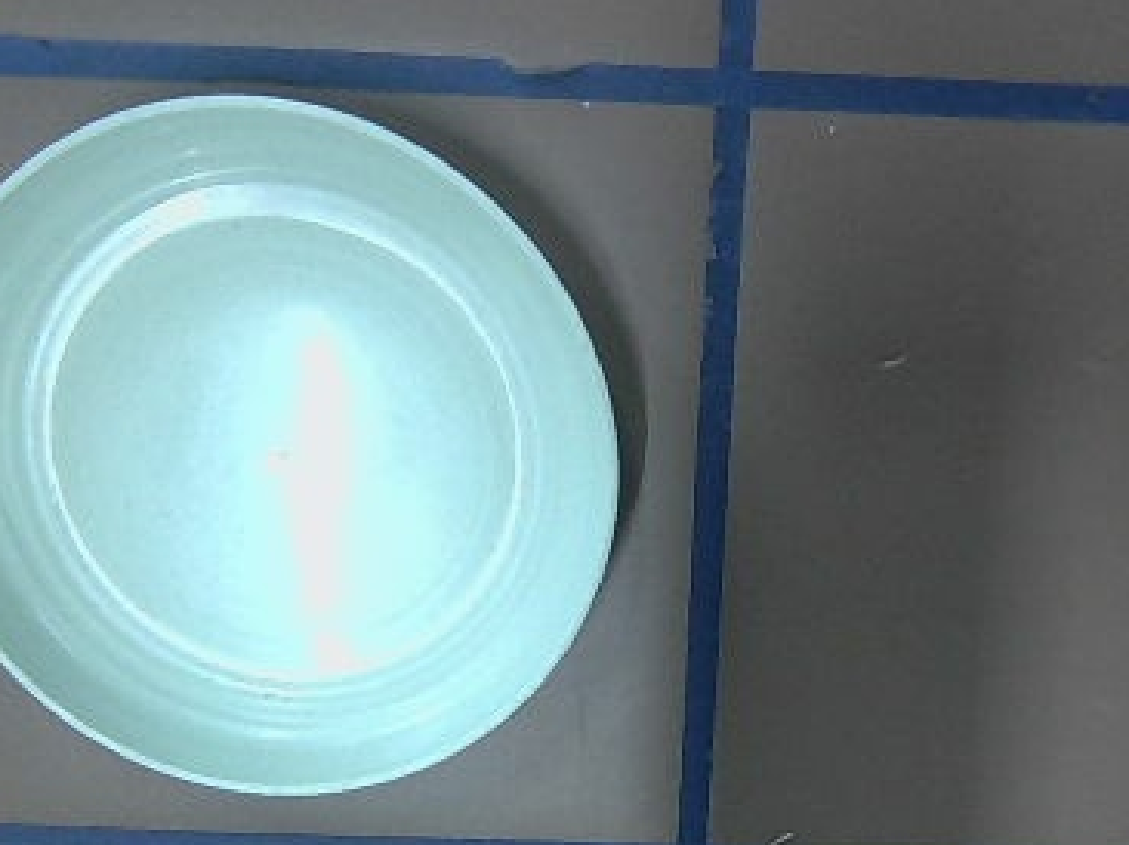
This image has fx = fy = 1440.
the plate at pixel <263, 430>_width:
19.8cm
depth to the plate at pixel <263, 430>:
42.2cm
